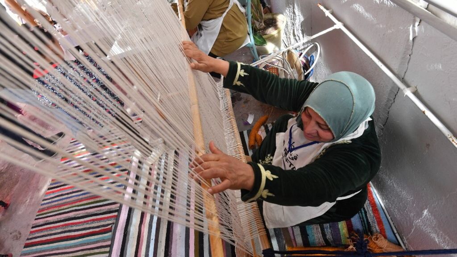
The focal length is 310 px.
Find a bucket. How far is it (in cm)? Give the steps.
Position in the image: (273, 35)
Endpoints: (266, 54), (280, 14)
Span in the image = √((280 − 266)² + (54 − 14)²) = 42 px
True span ≈ 32.4 cm
Depth = focal length × true span ÷ span in the image = 310 × 32.4 ÷ 42 = 239.1 cm
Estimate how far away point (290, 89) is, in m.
1.285
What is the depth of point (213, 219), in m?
0.882
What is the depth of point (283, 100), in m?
1.310
